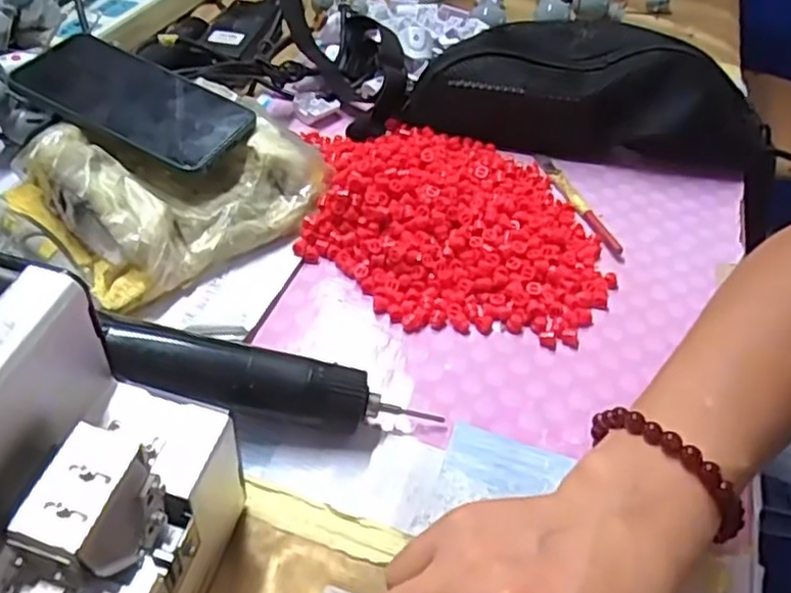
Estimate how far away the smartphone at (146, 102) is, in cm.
50.2
